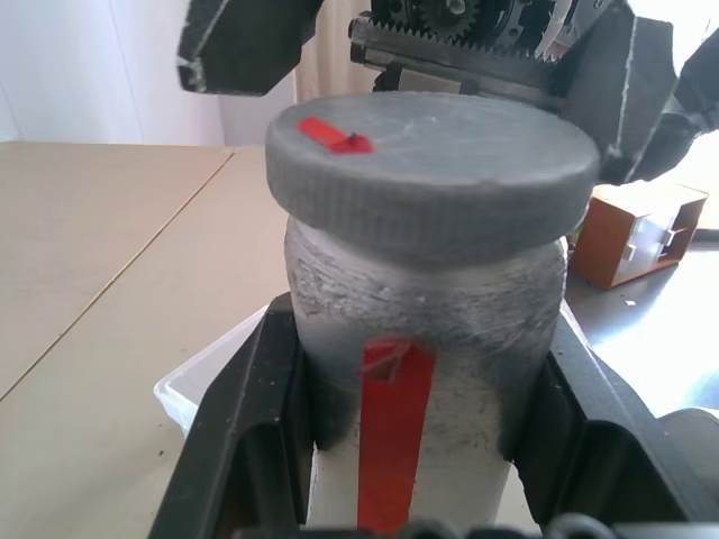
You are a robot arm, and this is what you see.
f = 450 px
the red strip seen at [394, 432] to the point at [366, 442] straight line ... 0.2 in
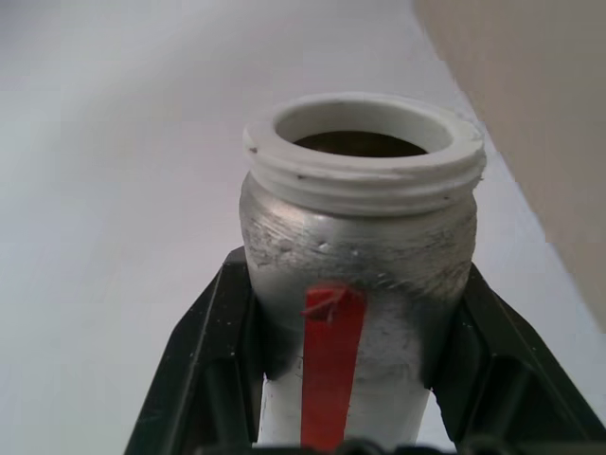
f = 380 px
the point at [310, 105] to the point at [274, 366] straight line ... 2.0 in
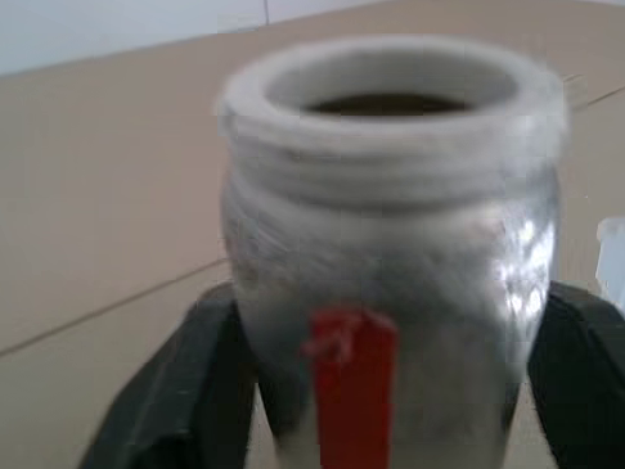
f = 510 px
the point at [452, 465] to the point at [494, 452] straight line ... 0.5 in
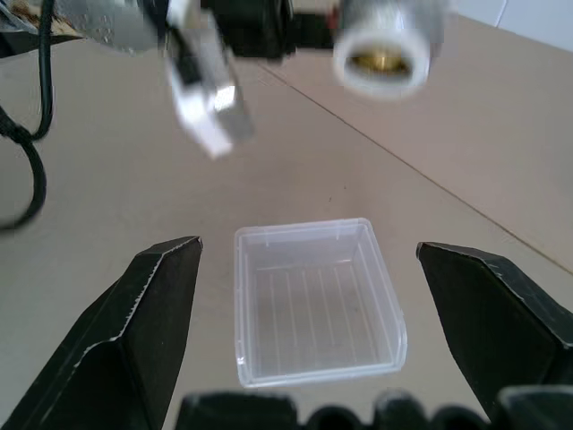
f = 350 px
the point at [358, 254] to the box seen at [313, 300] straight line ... 2.1 in
